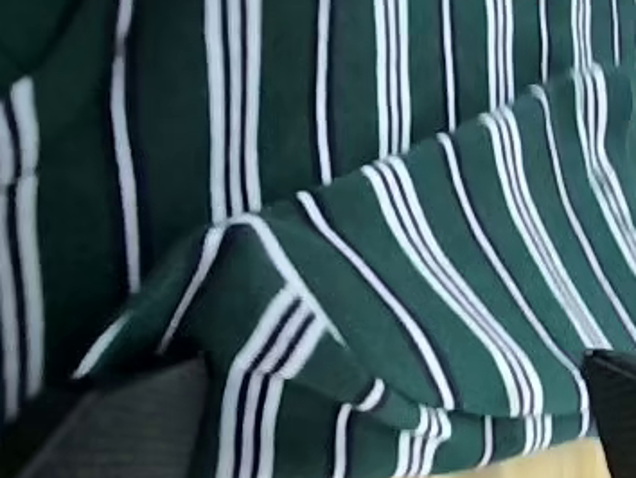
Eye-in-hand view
[request] From the camera's point of view, is point (446,18) more than 3 inches away? Yes or no?
[reply] yes
[request] From the camera's point of view, is point (315,61) more than 10 inches away? Yes or no?
[reply] no
[request] From the camera's point of view, is point (444,315) more than 10 inches away? Yes or no?
[reply] no
[request] From the camera's point of view, is point (70,207) more than 3 inches away? Yes or no?
[reply] yes
[request] From the camera's point of view, is point (112,437) more than 4 inches away? Yes or no?
[reply] no
[request] From the camera's point of view, is point (265,389) more than 7 inches away? Yes or no?
[reply] no
